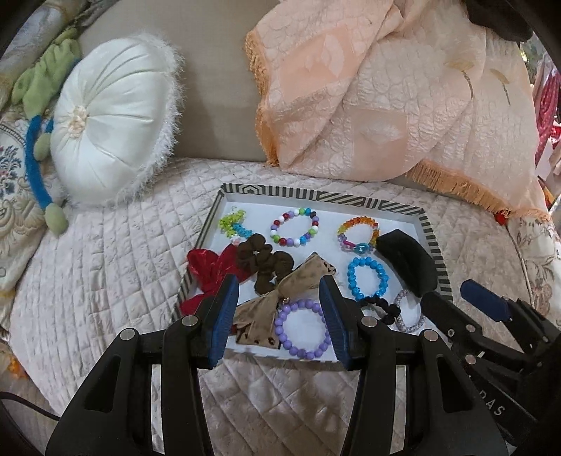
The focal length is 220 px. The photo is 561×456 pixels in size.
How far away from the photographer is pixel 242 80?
33.3cm

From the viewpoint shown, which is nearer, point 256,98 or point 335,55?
point 335,55

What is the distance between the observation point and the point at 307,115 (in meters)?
0.32

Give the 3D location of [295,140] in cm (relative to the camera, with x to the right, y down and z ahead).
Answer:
(3.2, -15.9, 35.9)

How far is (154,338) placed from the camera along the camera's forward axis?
6.9 cm

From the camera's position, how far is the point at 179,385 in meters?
0.05

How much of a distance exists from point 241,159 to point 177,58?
26.6 cm

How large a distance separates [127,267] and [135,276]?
2.3cm

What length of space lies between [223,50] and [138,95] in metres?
0.18

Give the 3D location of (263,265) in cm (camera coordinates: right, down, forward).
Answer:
(-1.6, 3.9, 23.7)

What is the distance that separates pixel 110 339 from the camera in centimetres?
18.9

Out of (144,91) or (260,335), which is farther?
(144,91)

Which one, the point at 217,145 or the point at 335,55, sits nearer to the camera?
the point at 335,55

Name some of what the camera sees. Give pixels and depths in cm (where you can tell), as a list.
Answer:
- brown scrunchie (263, 259): 23.3 cm
- tan leopard bow (280, 294): 21.9 cm
- purple bead bracelet (303, 329)
- red bow (210, 270): 23.3 cm
- peach fringed blanket (403, 87): 26.2 cm
- multicolour bead bracelet (295, 227)

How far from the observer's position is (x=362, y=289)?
249 mm

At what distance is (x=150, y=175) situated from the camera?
1.071 feet

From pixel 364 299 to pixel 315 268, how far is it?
0.257ft

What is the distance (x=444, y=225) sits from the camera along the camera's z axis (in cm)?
32.3
